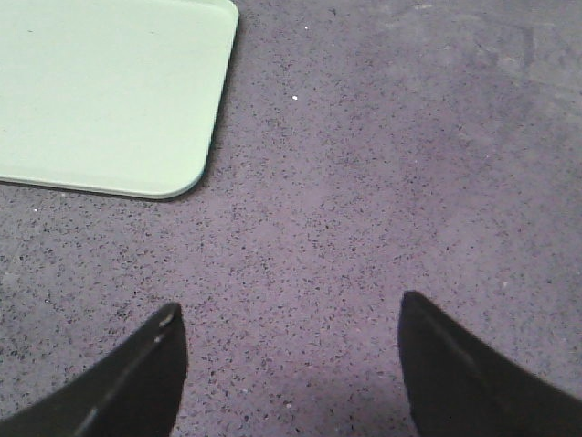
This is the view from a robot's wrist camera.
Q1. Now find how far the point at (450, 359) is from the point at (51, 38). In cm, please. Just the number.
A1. 47.5

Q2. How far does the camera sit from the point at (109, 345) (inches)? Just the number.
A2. 11.2

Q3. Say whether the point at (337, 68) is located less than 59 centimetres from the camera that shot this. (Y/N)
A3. Y

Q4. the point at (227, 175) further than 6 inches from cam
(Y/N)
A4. Y

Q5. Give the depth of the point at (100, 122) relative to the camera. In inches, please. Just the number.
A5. 15.0

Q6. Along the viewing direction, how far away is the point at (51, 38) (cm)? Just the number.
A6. 43.0

